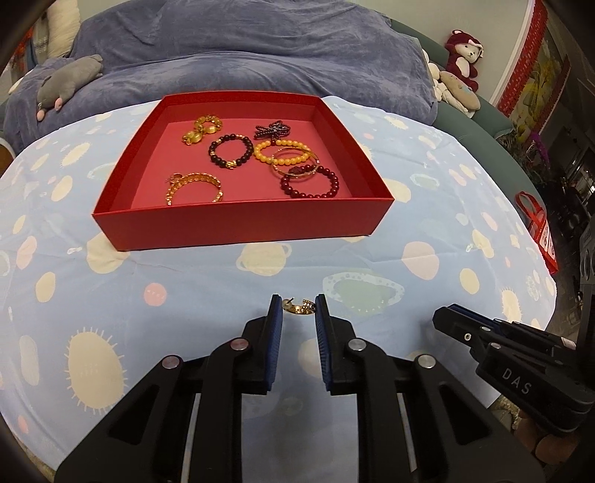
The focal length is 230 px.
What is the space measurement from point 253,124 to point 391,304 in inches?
11.81

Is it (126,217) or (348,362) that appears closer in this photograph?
(348,362)

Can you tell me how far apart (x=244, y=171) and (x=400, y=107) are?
102.5 centimetres

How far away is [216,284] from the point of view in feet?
0.529

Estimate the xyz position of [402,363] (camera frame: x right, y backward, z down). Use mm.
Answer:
(40, -71, 46)

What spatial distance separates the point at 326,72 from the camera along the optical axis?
2.586ft

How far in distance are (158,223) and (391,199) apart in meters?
0.182

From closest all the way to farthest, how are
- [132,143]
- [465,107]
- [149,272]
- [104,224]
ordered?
[104,224] → [149,272] → [132,143] → [465,107]

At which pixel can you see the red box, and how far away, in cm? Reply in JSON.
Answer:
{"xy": [238, 226], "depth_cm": 16.6}

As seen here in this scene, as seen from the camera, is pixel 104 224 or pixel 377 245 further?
pixel 377 245

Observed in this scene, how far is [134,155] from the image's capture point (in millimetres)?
183

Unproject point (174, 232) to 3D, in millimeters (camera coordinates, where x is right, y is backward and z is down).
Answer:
(-92, -153, -7)

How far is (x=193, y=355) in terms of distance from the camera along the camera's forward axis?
0.420 feet

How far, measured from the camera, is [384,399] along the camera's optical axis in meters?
0.052

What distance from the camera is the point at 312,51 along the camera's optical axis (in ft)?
2.929

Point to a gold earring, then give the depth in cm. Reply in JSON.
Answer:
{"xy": [297, 307], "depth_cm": 13.1}

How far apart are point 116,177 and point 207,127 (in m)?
0.161

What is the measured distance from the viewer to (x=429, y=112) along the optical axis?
3.088 ft

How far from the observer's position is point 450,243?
0.777ft
